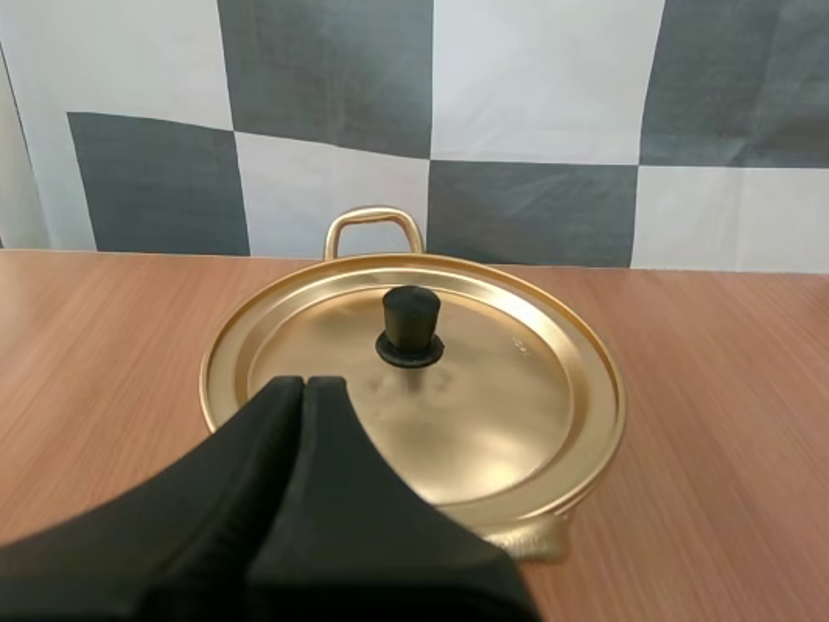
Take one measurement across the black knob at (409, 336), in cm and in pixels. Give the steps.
Physical span: about 3.3 cm
Opposite edges: (409, 286), (409, 367)
Span in pixels = 367 - 286 = 81 px
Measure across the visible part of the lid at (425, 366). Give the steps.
Physical span: about 16.6 cm
Opposite edges: (252, 298), (617, 442)
Span in pixels = sqrt((617 - 252)^2 + (442 - 298)^2) = 392 px
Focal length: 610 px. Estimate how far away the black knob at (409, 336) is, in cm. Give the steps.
Depth = focal length * physical span / span in pixels = 610 * 3.3 / 81 = 24.9 cm
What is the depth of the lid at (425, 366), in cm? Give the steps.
Depth = focal length * physical span / span in pixels = 610 * 16.6 / 392 = 25.8 cm
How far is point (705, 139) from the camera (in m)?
0.437
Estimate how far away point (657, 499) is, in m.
0.274
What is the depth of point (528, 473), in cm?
20.5
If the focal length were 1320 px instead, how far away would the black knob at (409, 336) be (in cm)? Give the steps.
Depth = focal length * physical span / span in pixels = 1320 * 3.3 / 81 = 53.8 cm
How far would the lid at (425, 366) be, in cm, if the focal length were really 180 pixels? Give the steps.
Depth = focal length * physical span / span in pixels = 180 * 16.6 / 392 = 7.6 cm
